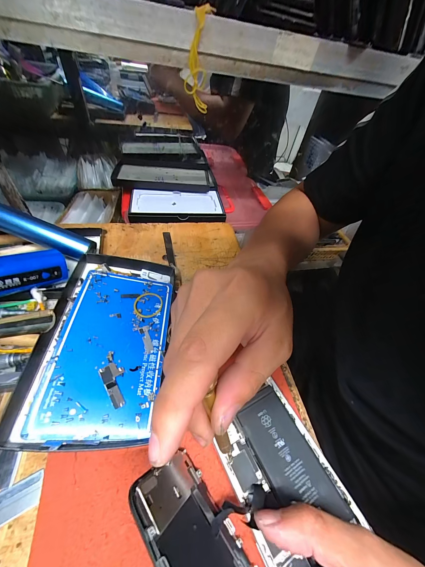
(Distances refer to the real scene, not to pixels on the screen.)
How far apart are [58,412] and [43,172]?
0.63m

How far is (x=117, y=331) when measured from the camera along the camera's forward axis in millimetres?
208

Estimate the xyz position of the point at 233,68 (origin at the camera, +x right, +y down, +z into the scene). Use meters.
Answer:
(0.023, -0.230, 0.237)

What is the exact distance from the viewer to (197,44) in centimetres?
21.1

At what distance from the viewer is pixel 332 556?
12.3cm

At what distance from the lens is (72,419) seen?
0.539 ft

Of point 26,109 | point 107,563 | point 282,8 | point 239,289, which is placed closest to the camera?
point 239,289

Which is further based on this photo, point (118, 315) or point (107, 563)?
point (118, 315)

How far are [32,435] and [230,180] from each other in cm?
56.5

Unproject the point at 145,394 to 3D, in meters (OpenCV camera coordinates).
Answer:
(-0.057, 0.094, 0.189)

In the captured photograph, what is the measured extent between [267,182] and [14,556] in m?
0.77

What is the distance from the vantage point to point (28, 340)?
205mm

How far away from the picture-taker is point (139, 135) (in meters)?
0.58

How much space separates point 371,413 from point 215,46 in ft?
1.45

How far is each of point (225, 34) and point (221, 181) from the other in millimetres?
328

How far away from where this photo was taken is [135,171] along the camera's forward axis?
47.6 centimetres

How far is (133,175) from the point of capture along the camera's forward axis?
0.46 metres

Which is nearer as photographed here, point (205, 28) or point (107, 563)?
point (107, 563)

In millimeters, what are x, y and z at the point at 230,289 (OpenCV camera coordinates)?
(9, 3, 115)

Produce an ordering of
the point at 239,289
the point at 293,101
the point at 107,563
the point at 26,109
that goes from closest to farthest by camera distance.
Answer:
1. the point at 239,289
2. the point at 107,563
3. the point at 293,101
4. the point at 26,109

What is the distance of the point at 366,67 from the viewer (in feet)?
0.84

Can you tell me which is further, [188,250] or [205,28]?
[188,250]

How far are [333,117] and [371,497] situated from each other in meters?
0.83
